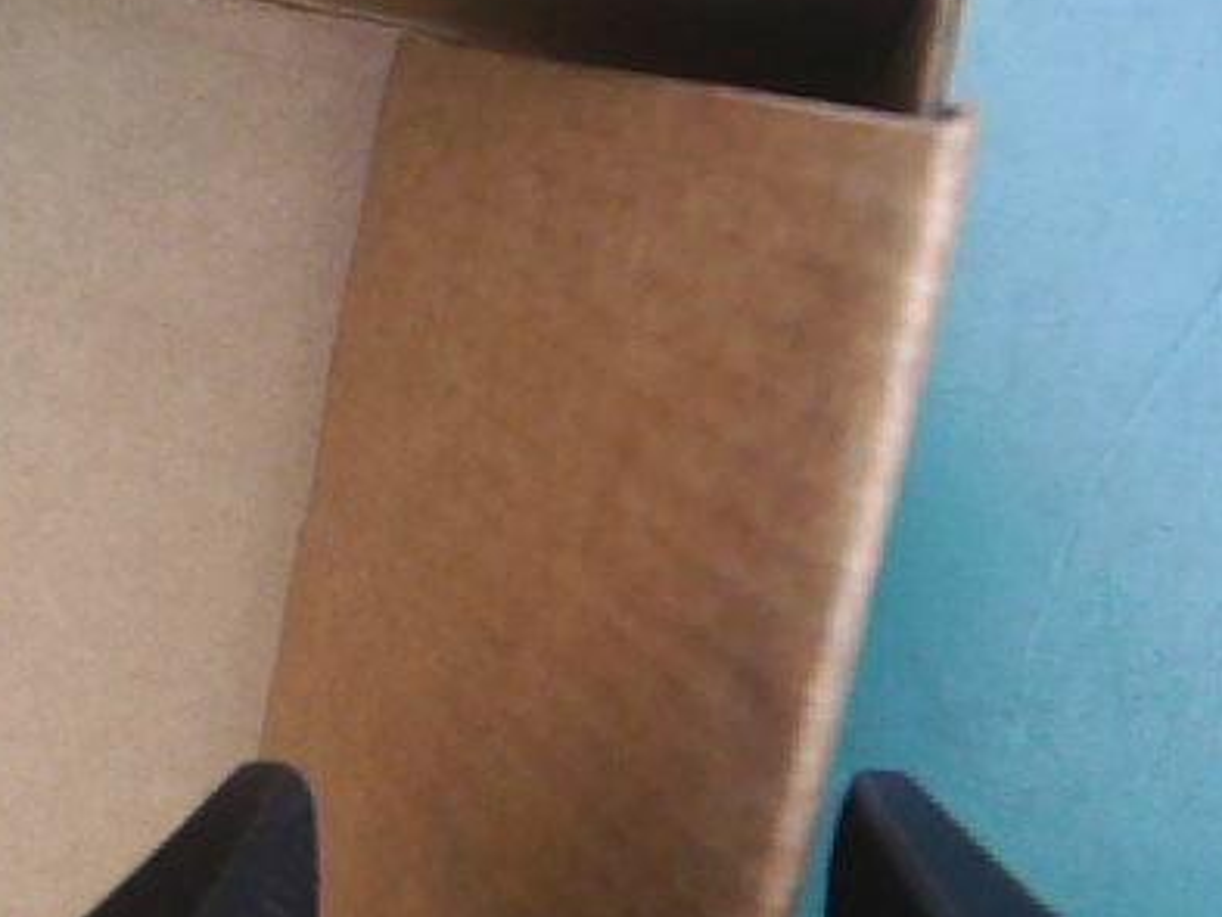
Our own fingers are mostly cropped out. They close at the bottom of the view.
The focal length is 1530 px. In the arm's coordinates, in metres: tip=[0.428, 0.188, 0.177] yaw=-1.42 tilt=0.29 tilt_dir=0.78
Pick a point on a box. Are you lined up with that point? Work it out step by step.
Box: at (216, 284)
Spot straight below the gripper: (570, 878)
Error right in the image ≈ -0.061 m
Error up in the image ≈ 0.046 m
Image right, in the arm's axes = (cos(yaw), sin(yaw)) = (cos(-1.42), sin(-1.42)) = (0.150, -0.989)
Image up, in the arm's axes = (-sin(yaw), cos(yaw)) = (0.989, 0.150)
Move = error right * image right + error up * image up = -0.061 * (0.150, -0.989) + 0.046 * (0.989, 0.150) = (0.036, 0.067) m
Target = tip + move = (0.428, 0.188) + (0.036, 0.067) = (0.464, 0.255) m
Length of the move = sqrt(0.036^2 + 0.067^2) = 0.076 m
Lined up (within 0.02 m)? 0.076 >= 0.02, so no
